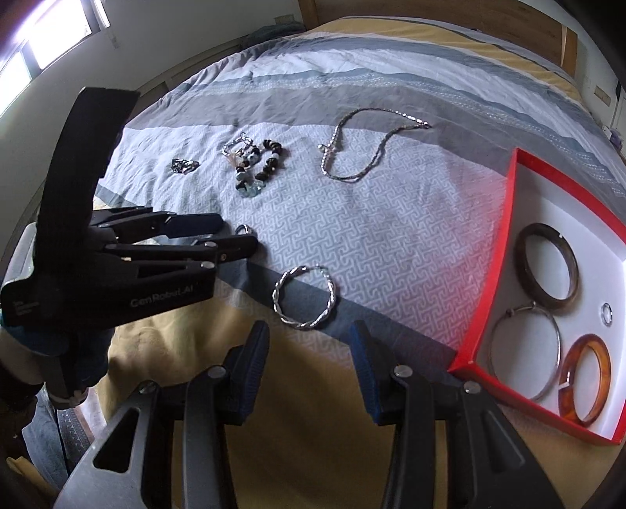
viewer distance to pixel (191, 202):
22.0 cm
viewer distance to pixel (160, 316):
16.1 cm
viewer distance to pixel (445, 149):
19.3 cm
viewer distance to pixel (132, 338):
15.0 cm
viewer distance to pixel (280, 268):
16.0 cm
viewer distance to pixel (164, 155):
30.7 cm
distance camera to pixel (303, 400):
11.4 cm
